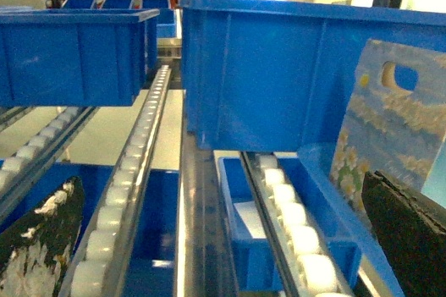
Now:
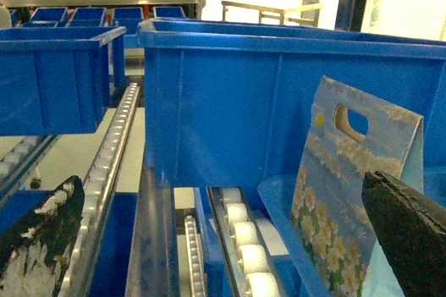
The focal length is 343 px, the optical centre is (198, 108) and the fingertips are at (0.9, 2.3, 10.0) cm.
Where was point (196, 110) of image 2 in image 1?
[239, 74]
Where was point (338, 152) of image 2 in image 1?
[385, 108]
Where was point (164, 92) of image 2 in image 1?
[209, 54]
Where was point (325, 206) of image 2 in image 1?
[368, 162]
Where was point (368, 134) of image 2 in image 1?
[418, 85]
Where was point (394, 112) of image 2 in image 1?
out of view
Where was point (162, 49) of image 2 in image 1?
[210, 12]
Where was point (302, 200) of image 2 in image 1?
[342, 161]
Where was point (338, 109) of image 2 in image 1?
[386, 67]
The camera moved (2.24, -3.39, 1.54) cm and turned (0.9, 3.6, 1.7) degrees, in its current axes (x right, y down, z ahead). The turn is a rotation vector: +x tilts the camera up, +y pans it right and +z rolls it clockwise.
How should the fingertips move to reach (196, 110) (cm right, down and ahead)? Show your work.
Match in image 1: (239, 74)
Lens distortion: small
Corrected for the turn = (239, 74) rotated by (-0.9, -3.6, -1.7) degrees = (216, 79)
Disparity in y = 79 - 110 = -31 px
Pixels from centre = 79 - 108 = -29 px
Depth = (focal length * move down - pixels from centre * move ahead) / disparity = (343 * (-3.39) - (-29) * 1.54) / (-31) = (-1162.77 - (-44.66)) / (-31) = -1118.11 / (-31) = 36.1 cm
Right of the camera = (x - centre x) * depth / focal length = (196 - 198) * 36.1 / 343 = -0.2 cm
Down from the camera = (y - centre y) * depth / focal length = (110 - 108) * 36.1 / 343 = 0.2 cm
Offset = (right, down, depth) - fingertips = (-0.2, 0.2, 36.1) - (0.9, 2.3, 10.0) = (-1.1, -2.1, 26.1) cm
Between the fingers? no
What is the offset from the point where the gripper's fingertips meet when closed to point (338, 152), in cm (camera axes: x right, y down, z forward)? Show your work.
Match in image 1: (385, 108)
Lens distortion: small
Corrected for the turn = (385, 108) rotated by (-0.9, -3.6, -1.7) degrees = (358, 108)
Disparity in y = 108 - 152 = -44 px
Pixels from centre = 108 - 108 = 0 px
Depth = (focal length * move down - pixels from centre * move ahead) / disparity = (343 * (-3.39) - 0 * 1.54) / (-44) = (-1162.77 - 0) / (-44) = -1162.77 / (-44) = 26.4 cm
Right of the camera = (x - centre x) * depth / focal length = (338 - 198) * 26.4 / 343 = 10.8 cm
Down from the camera = (y - centre y) * depth / focal length = (152 - 108) * 26.4 / 343 = 3.4 cm
Offset = (right, down, depth) - fingertips = (10.8, 3.4, 26.4) - (0.9, 2.3, 10.0) = (9.9, 1.1, 16.4) cm
Between the fingers? no
